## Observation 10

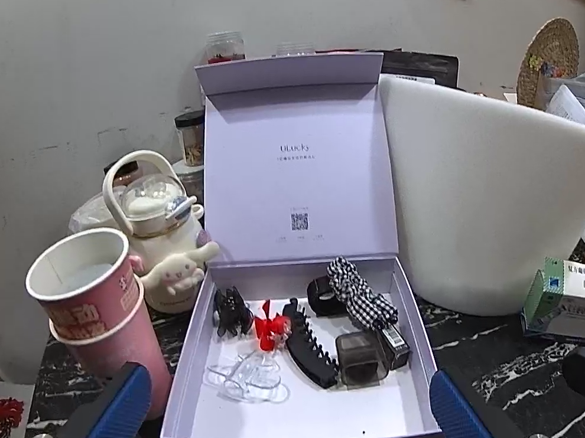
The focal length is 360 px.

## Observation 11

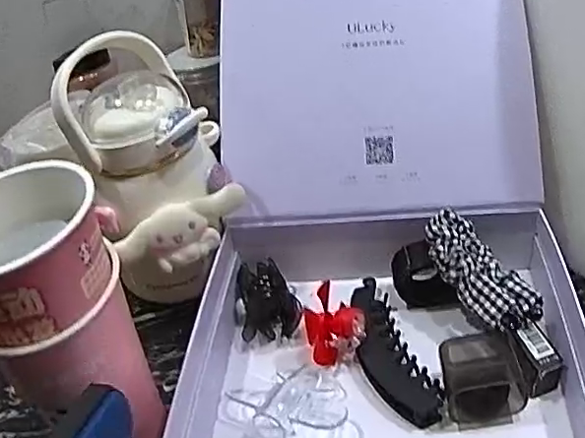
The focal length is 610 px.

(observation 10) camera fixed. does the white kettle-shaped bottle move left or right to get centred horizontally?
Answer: right
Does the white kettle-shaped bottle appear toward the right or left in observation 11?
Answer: left
